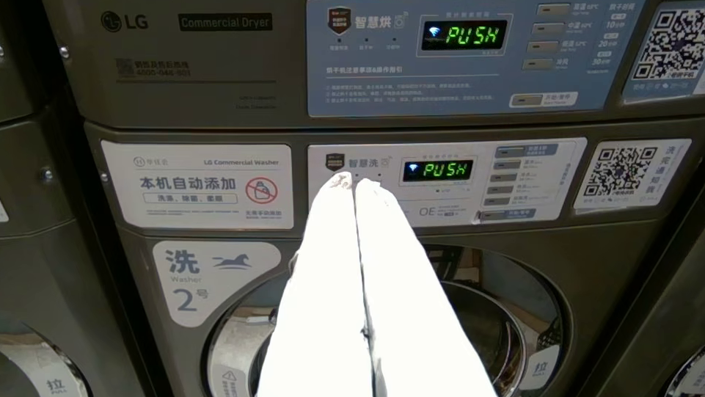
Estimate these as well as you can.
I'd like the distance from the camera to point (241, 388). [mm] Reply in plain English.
Point (241, 388) lies at roughly 689 mm from the camera.
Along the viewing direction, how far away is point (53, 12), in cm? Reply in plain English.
The distance from the camera to point (53, 12) is 39.1 cm.
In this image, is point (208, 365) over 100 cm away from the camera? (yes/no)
no
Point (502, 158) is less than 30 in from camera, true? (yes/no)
yes
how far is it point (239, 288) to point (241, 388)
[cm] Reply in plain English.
From point (239, 288) to point (241, 388) it is 20.9 cm.
